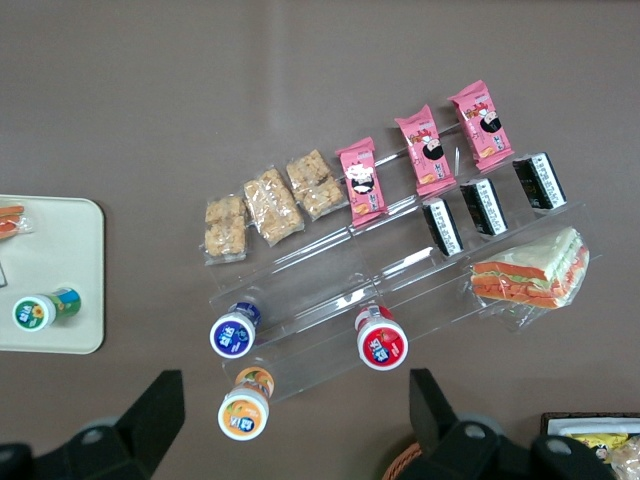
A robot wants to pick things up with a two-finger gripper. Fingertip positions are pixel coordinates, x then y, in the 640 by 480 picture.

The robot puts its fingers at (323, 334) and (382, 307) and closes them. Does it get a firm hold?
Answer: No

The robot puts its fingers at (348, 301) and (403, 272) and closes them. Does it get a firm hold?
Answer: No

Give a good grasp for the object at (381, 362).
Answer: [[350, 350], [409, 326]]

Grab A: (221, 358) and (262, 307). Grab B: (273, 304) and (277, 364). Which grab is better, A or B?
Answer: A

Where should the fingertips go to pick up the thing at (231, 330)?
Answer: [[214, 313], [260, 347]]

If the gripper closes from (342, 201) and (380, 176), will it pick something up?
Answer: Yes

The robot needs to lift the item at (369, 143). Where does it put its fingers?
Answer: [[340, 190], [382, 180]]

